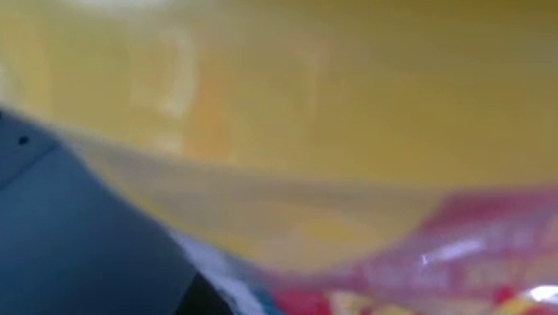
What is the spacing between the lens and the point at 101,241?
284 mm

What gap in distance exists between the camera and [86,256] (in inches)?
11.09

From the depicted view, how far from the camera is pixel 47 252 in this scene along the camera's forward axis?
11.23 inches

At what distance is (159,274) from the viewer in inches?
10.67

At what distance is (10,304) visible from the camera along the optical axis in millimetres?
274
